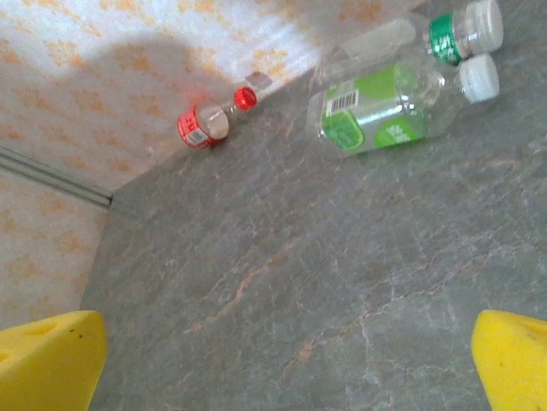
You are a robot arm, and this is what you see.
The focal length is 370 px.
How long do you think the bottle near 406,101 is in cm? No need to be exact. Number only.
Answer: 16
Jaw opening for the bottle near 406,101 in cm? No need to be exact. Number only.
Answer: 7
How far off is the bottle near 406,101 from whoever took this picture in cm? No need to be exact. Number only.
Answer: 28
